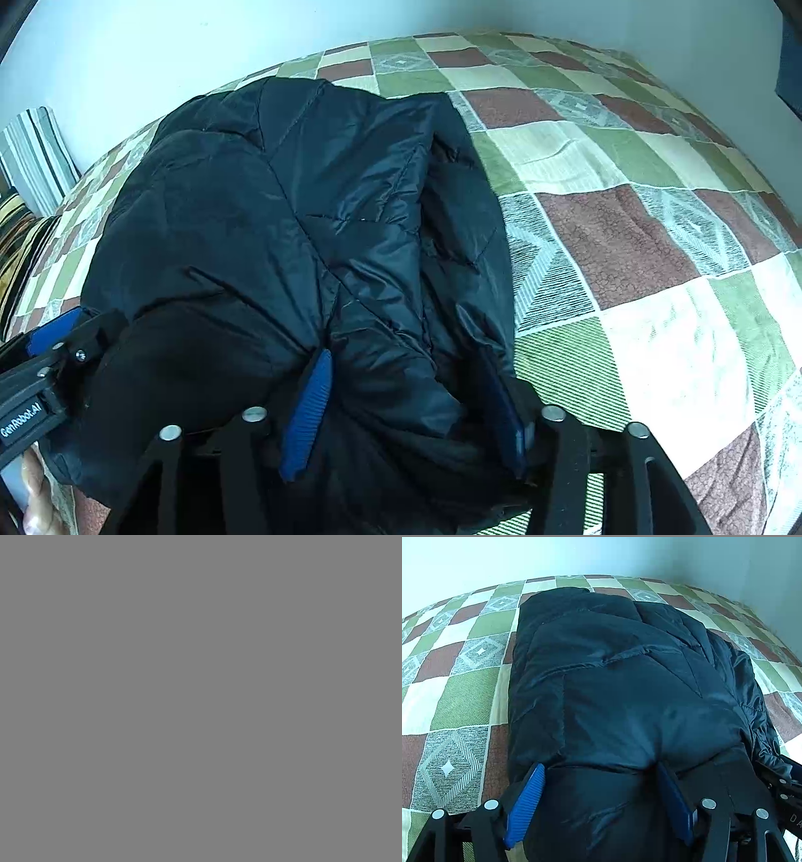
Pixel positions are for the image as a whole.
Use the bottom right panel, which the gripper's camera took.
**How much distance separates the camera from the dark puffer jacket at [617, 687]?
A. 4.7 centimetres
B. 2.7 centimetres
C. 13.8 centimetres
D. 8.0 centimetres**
C.

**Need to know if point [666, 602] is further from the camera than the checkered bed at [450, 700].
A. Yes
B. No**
A.

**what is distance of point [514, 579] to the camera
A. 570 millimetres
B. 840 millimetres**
A.

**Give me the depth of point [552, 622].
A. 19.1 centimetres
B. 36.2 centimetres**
A.

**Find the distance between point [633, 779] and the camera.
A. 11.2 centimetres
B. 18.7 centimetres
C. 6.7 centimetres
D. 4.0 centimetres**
A.

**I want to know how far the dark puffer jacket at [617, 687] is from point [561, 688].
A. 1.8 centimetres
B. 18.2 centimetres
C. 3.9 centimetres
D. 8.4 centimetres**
C.

